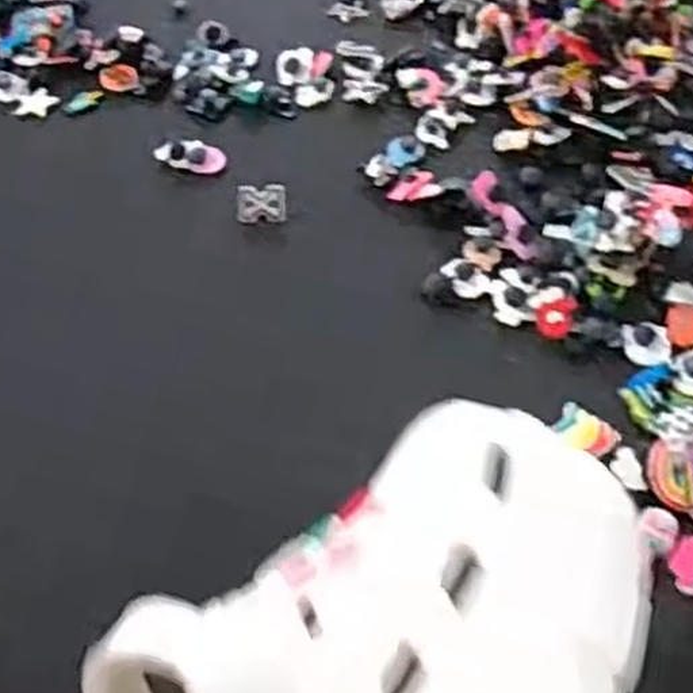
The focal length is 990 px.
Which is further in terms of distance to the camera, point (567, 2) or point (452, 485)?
point (567, 2)

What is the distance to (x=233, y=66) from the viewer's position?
0.653 m

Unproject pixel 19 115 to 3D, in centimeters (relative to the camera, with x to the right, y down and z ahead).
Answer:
(-22.0, -15.5, 63.7)

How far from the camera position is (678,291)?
518mm

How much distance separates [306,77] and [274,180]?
0.099m

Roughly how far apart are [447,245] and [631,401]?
0.431 ft

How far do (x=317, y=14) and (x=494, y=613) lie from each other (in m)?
0.506

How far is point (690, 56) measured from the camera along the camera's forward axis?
635 mm

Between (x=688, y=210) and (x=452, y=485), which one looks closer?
(x=452, y=485)

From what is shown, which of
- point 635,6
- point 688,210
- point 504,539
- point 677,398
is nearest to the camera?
point 504,539

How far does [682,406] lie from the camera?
47.5cm

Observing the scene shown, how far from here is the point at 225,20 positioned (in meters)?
0.692

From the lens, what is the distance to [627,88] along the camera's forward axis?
0.604 m

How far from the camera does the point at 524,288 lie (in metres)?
0.530

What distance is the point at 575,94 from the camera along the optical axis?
0.608m

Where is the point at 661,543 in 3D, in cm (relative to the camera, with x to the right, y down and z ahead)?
(13.3, 8.1, 44.3)

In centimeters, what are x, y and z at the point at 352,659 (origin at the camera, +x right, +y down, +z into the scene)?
(0.1, 8.6, 28.9)

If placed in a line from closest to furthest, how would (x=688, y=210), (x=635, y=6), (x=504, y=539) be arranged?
(x=504, y=539), (x=688, y=210), (x=635, y=6)

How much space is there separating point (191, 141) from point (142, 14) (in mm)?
163

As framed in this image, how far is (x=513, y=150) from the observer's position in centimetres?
59.5

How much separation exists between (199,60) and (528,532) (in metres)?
0.454

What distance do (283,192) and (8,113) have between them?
21.2 centimetres

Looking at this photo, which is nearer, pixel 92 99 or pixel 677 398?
pixel 677 398
